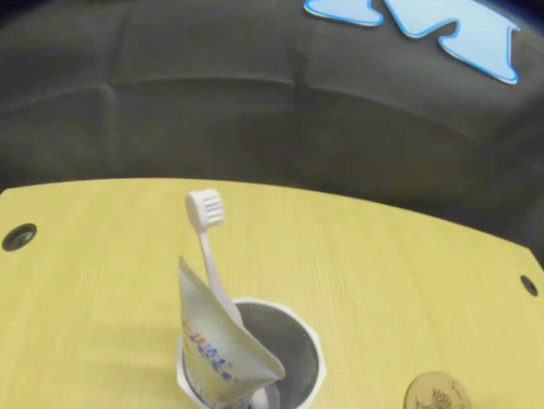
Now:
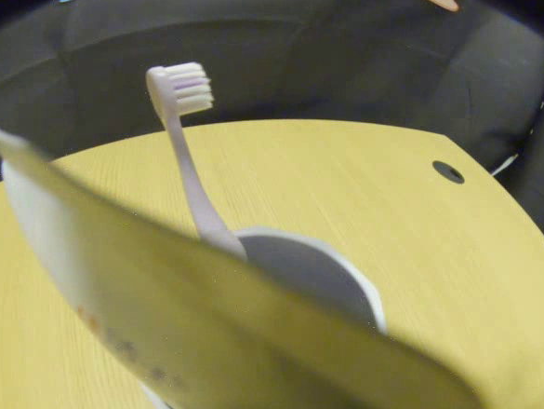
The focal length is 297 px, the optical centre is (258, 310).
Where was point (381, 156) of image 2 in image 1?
[492, 265]
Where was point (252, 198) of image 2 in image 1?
[434, 280]
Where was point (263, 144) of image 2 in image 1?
[432, 241]
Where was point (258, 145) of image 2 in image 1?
[430, 241]
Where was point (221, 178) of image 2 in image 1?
[415, 260]
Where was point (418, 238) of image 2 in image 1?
[508, 324]
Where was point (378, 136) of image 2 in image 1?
[489, 247]
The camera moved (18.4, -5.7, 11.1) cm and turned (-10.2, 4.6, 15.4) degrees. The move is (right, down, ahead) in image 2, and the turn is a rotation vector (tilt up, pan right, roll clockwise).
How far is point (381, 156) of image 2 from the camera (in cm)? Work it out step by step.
In image 1: (492, 265)
Lens distortion: too large to triangulate
Depth ≈ 28.0 cm
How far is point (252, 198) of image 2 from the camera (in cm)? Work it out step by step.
In image 1: (434, 280)
Lens distortion: too large to triangulate
Depth ≈ 23.5 cm
